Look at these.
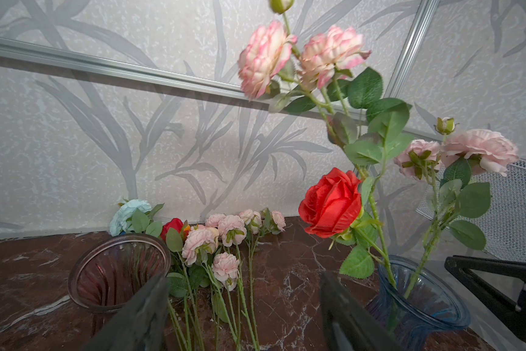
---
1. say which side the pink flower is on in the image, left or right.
right
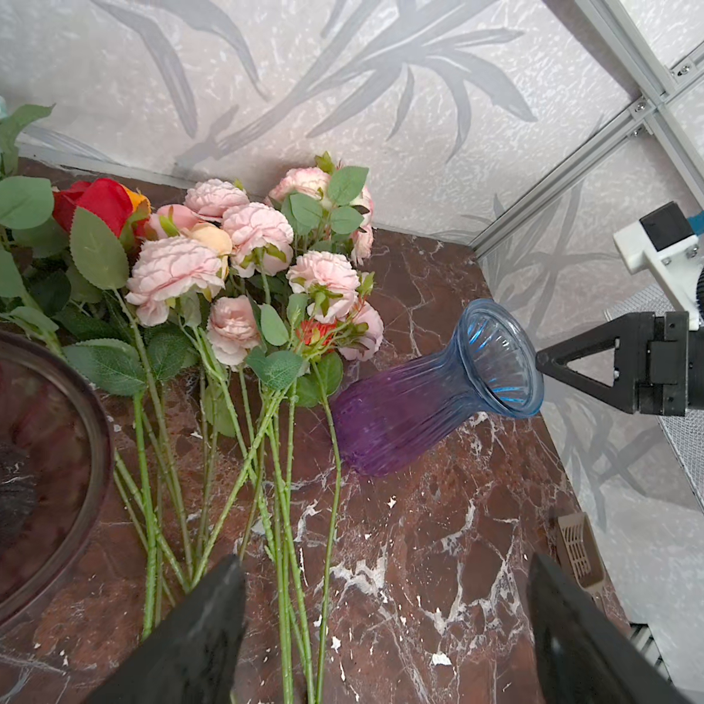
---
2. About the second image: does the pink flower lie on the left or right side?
left
